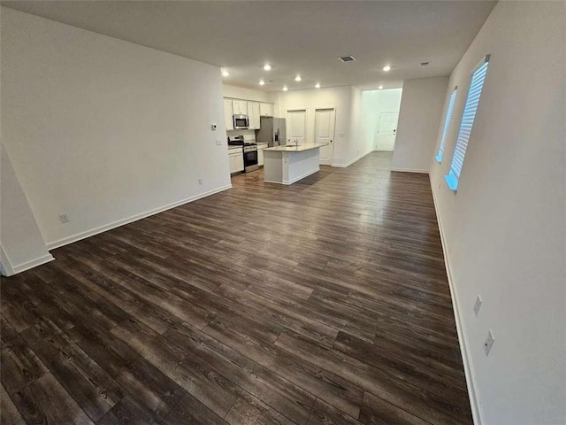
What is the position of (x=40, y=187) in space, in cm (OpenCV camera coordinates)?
(-296, -31, 286)

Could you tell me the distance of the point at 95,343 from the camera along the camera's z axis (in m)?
1.75

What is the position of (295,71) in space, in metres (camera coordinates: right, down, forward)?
(0.29, -3.19, 5.30)

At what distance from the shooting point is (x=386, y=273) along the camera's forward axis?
2.50m

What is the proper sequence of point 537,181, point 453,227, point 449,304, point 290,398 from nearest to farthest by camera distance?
1. point 537,181
2. point 290,398
3. point 449,304
4. point 453,227

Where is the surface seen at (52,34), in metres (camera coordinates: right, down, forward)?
(-2.72, -2.09, 2.77)

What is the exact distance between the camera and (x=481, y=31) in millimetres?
2910

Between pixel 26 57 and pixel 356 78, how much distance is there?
6.37 meters

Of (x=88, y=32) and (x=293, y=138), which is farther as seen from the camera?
(x=293, y=138)

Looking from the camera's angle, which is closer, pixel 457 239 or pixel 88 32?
pixel 457 239

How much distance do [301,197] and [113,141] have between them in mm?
3387

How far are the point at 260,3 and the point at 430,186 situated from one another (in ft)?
17.8

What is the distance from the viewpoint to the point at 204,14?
2.60 metres

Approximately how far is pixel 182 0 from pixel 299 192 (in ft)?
12.4

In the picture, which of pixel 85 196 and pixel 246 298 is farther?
pixel 85 196

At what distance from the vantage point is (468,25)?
2.88 meters

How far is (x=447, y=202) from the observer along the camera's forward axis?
129 inches

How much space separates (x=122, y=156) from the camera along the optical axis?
144 inches

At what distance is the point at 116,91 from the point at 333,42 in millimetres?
3280

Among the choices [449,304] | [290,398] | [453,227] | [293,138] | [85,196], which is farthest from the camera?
[293,138]

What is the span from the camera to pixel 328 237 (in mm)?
3291

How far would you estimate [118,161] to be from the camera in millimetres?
3621

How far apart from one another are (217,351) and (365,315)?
120 centimetres
